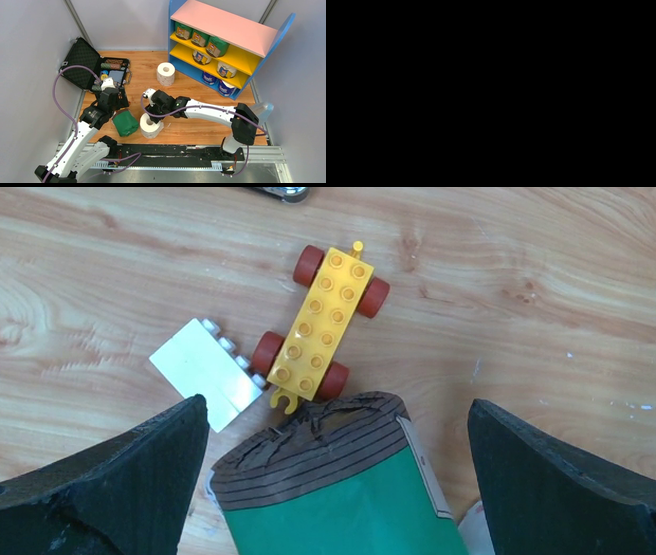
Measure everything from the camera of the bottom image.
Tell me how much farther the gripper must advance to line up with the white brick at (203, 375). [cm]
Answer:
8.8
Am I, at my fingertips, closer than 30 cm to the yellow toy car at (321, 321)? (yes/no)
Answer:
yes
